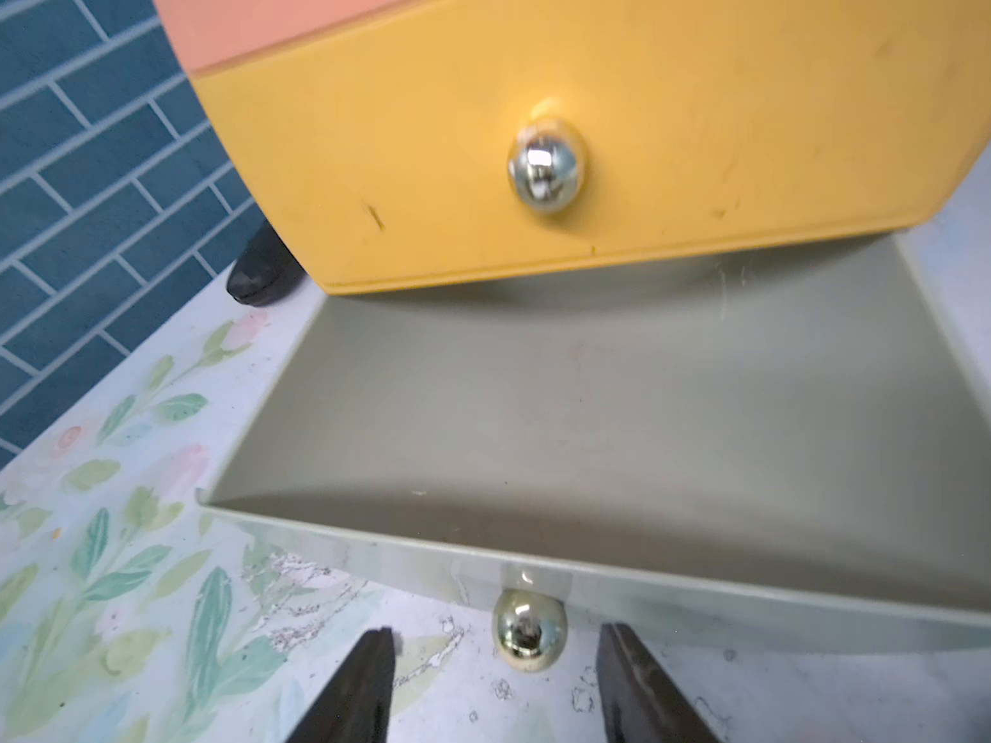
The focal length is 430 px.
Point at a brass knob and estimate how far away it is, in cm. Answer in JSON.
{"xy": [548, 161], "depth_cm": 11.9}
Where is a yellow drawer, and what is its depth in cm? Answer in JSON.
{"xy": [769, 121], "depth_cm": 11.4}
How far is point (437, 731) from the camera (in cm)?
17.3
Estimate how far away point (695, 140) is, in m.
0.120
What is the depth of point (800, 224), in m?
0.132
